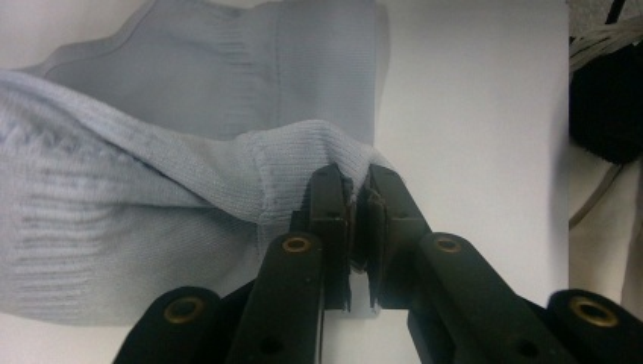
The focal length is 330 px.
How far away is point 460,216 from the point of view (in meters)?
0.180

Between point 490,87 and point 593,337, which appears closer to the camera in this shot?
point 593,337

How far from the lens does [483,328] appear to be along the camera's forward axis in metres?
0.051

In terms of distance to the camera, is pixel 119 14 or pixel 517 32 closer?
pixel 517 32

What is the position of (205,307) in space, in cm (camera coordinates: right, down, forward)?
(-2.1, 2.3, 5.9)

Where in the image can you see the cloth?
(150,197)

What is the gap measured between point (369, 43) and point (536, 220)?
13.5cm

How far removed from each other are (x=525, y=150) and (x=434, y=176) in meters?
0.052

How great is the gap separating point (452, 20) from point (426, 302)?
189mm

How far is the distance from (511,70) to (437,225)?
0.333 ft

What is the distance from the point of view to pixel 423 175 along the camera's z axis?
7.33 inches

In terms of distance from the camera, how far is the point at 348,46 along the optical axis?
18.9 centimetres

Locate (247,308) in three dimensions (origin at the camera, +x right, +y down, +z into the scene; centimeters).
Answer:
(-1.3, 2.2, 5.6)

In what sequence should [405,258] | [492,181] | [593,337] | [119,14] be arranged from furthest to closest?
[119,14] > [492,181] > [405,258] > [593,337]

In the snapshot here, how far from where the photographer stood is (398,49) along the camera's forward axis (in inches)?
7.89

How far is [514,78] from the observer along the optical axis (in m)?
0.190

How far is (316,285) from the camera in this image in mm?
62

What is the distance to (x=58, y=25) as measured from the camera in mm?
231
